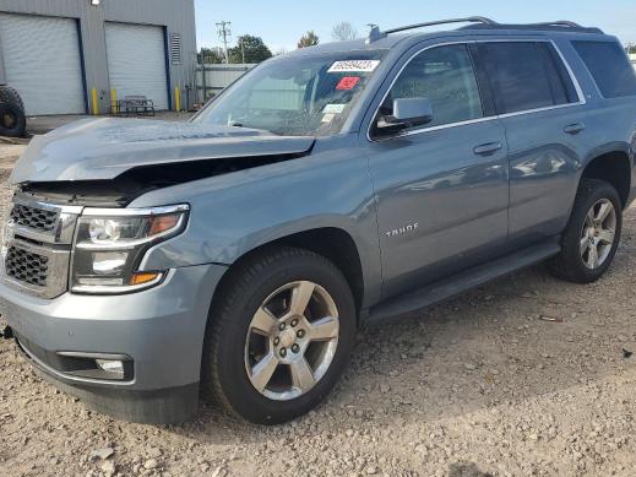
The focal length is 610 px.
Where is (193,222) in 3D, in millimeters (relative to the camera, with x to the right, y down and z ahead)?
(-535, -69, 2615)

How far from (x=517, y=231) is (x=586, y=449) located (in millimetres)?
1696

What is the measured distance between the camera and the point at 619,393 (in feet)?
11.1

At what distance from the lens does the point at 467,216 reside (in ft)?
12.4

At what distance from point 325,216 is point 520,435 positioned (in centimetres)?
143

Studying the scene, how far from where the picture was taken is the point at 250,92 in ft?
13.9

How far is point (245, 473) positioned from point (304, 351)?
66cm

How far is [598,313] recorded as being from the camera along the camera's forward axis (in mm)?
4446

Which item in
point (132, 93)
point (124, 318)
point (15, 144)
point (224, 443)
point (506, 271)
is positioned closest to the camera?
point (124, 318)

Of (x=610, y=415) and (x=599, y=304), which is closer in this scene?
(x=610, y=415)

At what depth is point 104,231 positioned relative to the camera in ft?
8.53

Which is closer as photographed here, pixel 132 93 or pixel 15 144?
pixel 15 144

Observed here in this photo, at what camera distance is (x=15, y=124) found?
49.9ft

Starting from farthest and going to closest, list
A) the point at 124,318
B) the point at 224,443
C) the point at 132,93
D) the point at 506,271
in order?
the point at 132,93 > the point at 506,271 > the point at 224,443 > the point at 124,318

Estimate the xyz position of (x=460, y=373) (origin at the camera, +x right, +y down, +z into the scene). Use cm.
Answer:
(84, 80, 362)

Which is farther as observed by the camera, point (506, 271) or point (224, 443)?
point (506, 271)

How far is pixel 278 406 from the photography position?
302 cm

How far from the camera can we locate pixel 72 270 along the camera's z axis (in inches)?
103

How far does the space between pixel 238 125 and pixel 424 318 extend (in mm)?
1897

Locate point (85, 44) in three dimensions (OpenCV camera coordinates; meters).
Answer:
(-9.39, -7.82, 24.54)

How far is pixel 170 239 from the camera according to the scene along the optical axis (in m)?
2.57

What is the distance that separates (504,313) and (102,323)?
9.81 ft

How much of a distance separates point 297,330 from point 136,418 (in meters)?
0.85
